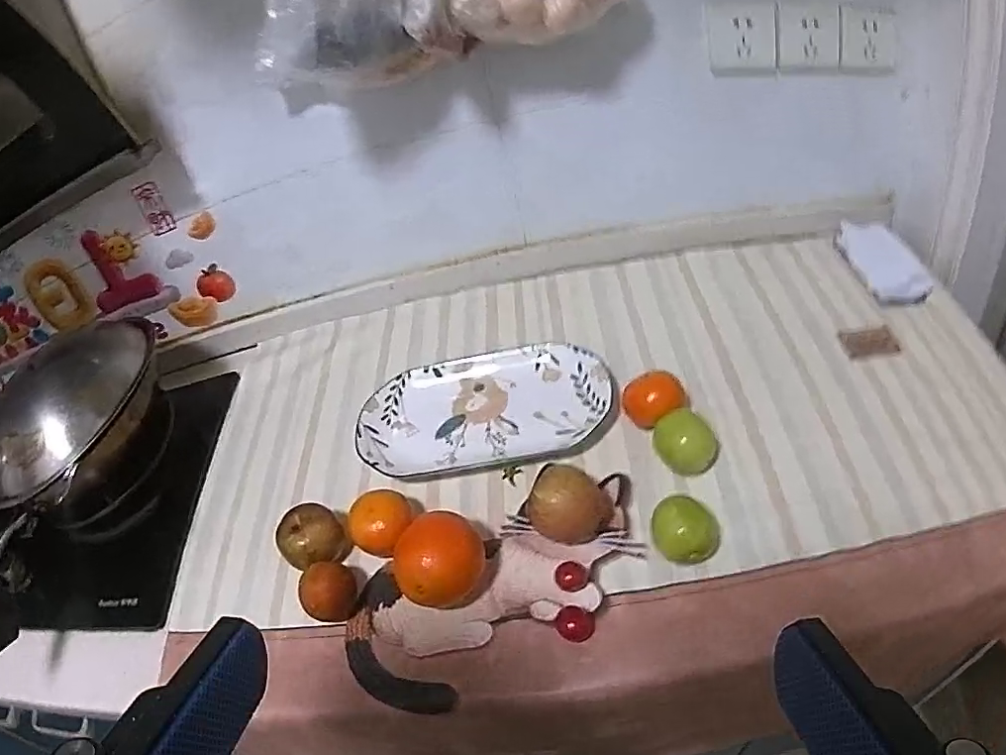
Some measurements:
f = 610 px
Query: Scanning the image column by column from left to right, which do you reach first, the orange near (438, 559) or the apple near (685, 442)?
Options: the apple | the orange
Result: the orange
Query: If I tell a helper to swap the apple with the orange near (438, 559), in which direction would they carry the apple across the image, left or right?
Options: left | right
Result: left
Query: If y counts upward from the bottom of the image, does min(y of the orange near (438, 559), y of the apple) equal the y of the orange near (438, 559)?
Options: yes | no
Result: yes
